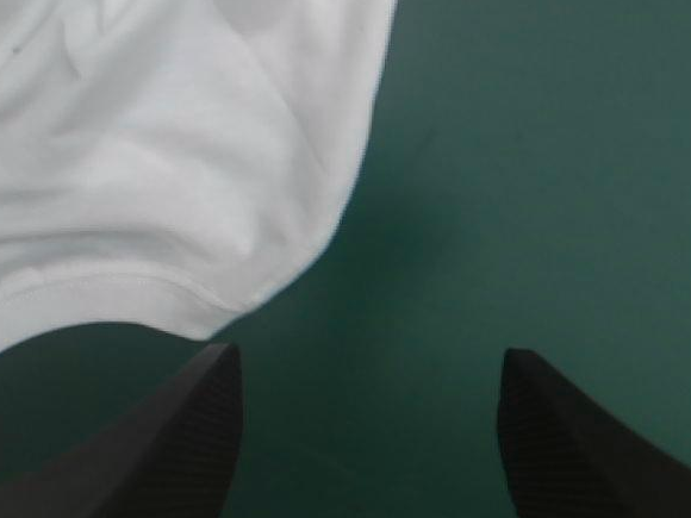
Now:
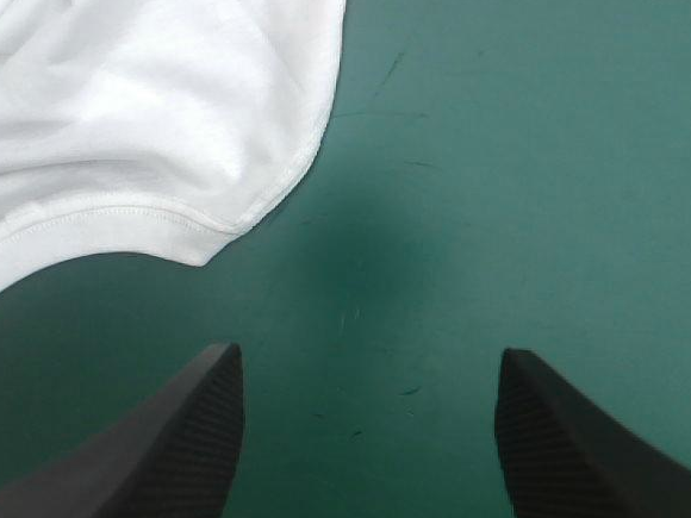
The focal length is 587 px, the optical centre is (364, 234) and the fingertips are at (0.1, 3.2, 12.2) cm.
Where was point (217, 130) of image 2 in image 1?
[229, 203]
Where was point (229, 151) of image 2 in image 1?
[241, 226]
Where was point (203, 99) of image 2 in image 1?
[216, 170]
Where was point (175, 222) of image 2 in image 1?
[180, 296]
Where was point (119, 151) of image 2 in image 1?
[123, 222]
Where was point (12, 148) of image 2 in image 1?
[11, 216]
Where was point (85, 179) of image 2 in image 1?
[86, 246]
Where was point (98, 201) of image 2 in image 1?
[99, 270]
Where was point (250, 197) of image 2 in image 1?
[261, 276]
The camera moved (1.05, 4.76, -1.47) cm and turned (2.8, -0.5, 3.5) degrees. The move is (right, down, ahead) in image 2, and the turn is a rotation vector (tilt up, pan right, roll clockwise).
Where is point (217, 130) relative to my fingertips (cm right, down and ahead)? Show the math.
In image 1: (229, 203)
Lens distortion: small
Corrected for the turn = (229, 203) rotated by (-2.8, 0.5, -3.5) degrees = (234, 240)
Shift in y = 240 - 130 = 110 px
Pixels from centre = 240 - 234 = 6 px
Depth = (focal length × move down - pixels from centre × move ahead) / shift = (587 × 4.76 - 6 × (-1.47)) / 110 = (2794.12 - (-8.82)) / 110 = 2802.94 / 110 = 25.5 cm
Right of the camera = (x - centre x) × depth / focal length = (217 - 364) × 25.5 / 587 = -6.4 cm
Down from the camera = (y - centre y) × depth / focal length = (130 - 234) × 25.5 / 587 = -4.5 cm
Offset = (right, down, depth) - fingertips = (-6.4, -4.5, 25.5) - (0.1, 3.2, 12.2) = (-6.5, -7.7, 13.3) cm
Would closing now pinch that exact spot? no
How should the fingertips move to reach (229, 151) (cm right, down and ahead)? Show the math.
In image 1: (241, 226)
Lens distortion: small
Corrected for the turn = (241, 226) rotated by (-2.8, 0.5, -3.5) degrees = (247, 262)
Shift in y = 262 - 151 = 111 px
Pixels from centre = 262 - 234 = 28 px
Depth = (focal length × move down - pixels from centre × move ahead) / shift = (587 × 4.76 - 28 × (-1.47)) / 111 = (2794.12 - (-41.16)) / 111 = 2835.28 / 111 = 25.5 cm
Right of the camera = (x - centre x) × depth / focal length = (229 - 364) × 25.5 / 587 = -5.9 cm
Down from the camera = (y - centre y) × depth / focal length = (151 - 234) × 25.5 / 587 = -3.6 cm
Offset = (right, down, depth) - fingertips = (-5.9, -3.6, 25.5) - (0.1, 3.2, 12.2) = (-6.0, -6.8, 13.3) cm
Would closing now pinch that exact spot? no
